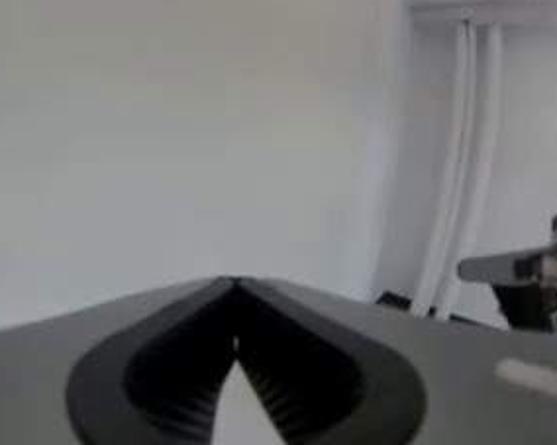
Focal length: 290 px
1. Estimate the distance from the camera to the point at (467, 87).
I'd estimate 126.1 cm.
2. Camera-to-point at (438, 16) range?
Around 115.4 cm.
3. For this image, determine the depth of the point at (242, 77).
Maybe 54.7 cm.
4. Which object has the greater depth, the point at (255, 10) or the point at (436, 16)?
Farther: the point at (436, 16)
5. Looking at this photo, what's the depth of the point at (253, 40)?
The depth is 53.7 cm.
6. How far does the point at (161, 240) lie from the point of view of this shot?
The point at (161, 240) sits about 52.7 cm away.
